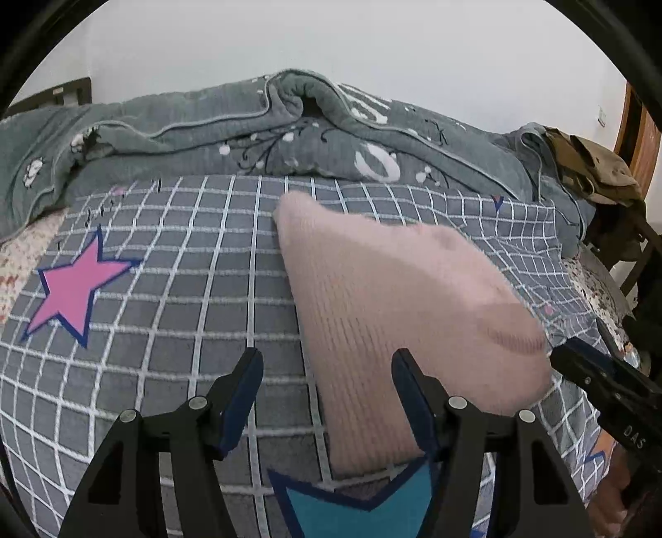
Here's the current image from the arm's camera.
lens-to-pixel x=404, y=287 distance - 18 cm.
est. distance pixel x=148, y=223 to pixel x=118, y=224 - 5 cm.
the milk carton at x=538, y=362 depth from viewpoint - Milk carton not visible.
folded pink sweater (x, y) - x=396, y=313
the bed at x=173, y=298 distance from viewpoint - 20 cm.
